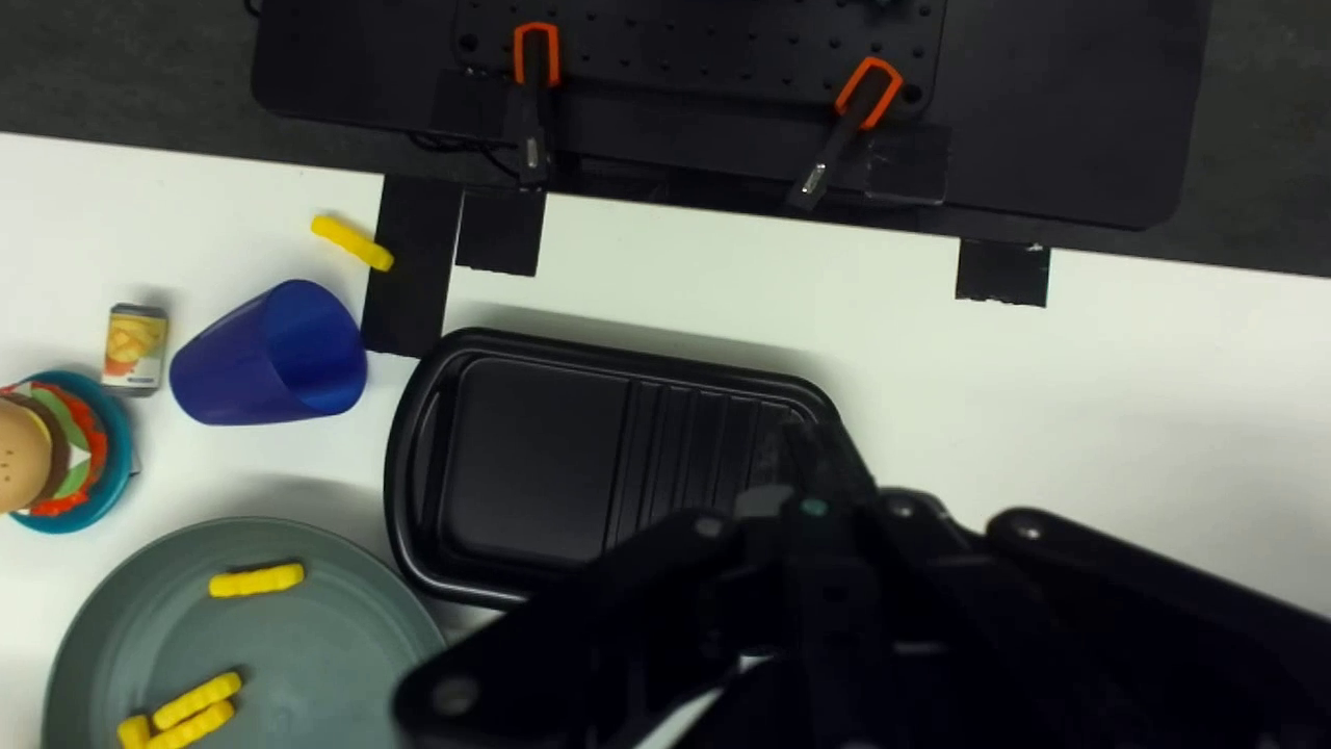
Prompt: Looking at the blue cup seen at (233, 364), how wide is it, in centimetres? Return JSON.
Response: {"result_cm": 6.9}

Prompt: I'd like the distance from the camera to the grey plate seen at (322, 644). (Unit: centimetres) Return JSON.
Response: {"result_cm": 45.3}

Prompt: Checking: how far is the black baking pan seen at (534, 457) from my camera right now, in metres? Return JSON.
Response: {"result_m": 0.442}

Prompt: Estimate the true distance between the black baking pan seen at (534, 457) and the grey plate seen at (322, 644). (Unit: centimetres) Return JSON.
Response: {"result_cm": 17.0}

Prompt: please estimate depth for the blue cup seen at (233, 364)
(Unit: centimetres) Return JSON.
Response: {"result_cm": 40.1}

